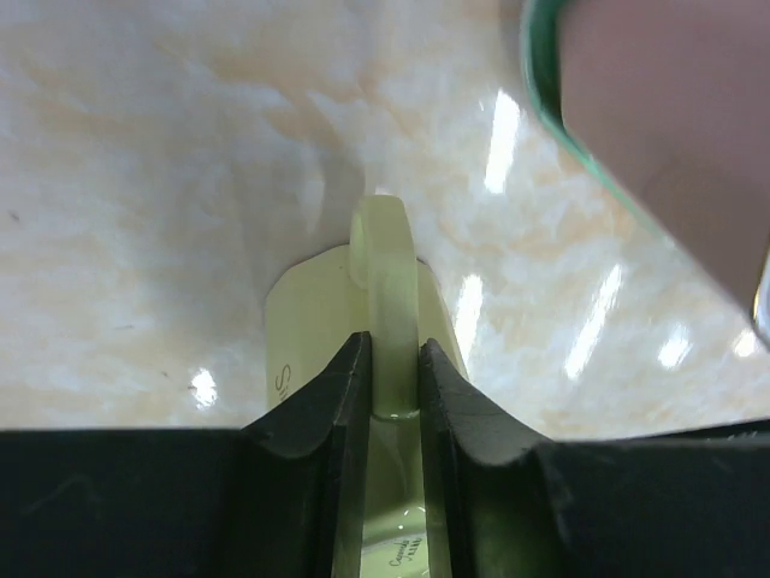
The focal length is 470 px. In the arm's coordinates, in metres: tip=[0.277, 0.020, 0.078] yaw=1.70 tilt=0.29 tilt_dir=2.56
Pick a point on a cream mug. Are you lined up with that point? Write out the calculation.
Cream mug: pixel (402, 300)
Going straight down, the gripper lands at: (394, 350)
Error right in the image ≈ 0.000 m
Error up in the image ≈ 0.026 m
Image right, in the arm's axes = (cos(yaw), sin(yaw)) = (cos(1.70), sin(1.70)) = (-0.129, 0.992)
Image up, in the arm's axes = (-sin(yaw), cos(yaw)) = (-0.992, -0.129)
Move = error right × image right + error up × image up = 0.000 × (-0.129, 0.992) + 0.026 × (-0.992, -0.129) = (-0.026, -0.003) m
Goal = tip + move = (0.277, 0.020) + (-0.026, -0.003) = (0.251, 0.017) m
Distance to move = √((-0.026)² + (-0.003)²) = 0.026 m
Lined up (within 0.02 m)? 0.026 ≥ 0.02, so no
